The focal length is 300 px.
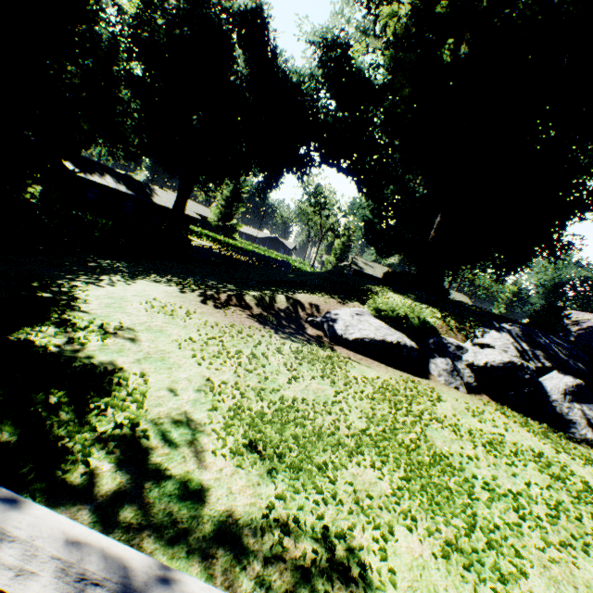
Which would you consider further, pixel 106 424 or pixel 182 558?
pixel 106 424

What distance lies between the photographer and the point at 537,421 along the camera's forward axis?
1027cm

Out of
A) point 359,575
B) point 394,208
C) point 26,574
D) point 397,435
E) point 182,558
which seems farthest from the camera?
point 394,208

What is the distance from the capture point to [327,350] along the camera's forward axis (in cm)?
976

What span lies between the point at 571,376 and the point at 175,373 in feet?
44.1

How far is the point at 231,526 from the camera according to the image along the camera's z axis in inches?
111

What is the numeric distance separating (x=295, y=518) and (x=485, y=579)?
7.14ft

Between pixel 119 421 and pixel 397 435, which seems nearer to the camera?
pixel 119 421

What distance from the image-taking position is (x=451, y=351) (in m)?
11.8

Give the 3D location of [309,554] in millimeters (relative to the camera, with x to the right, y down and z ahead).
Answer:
(128, 2461, 2828)

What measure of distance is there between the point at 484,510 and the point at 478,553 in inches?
47.5

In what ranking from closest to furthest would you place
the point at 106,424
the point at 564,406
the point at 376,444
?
the point at 106,424
the point at 376,444
the point at 564,406

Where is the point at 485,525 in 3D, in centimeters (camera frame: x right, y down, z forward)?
(256, 311, 402)

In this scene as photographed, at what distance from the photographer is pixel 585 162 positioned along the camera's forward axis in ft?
91.8

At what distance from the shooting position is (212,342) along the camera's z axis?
23.4 ft

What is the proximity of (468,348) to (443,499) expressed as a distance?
9476mm

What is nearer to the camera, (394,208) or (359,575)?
(359,575)

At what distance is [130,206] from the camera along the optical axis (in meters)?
40.8

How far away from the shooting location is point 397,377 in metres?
9.70

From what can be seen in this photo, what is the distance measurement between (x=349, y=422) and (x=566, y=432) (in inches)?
375

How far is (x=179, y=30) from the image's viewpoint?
28344 mm

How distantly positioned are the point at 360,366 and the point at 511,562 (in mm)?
5997

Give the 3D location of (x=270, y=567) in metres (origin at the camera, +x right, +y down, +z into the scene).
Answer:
(-0.23, 2.37, 2.59)
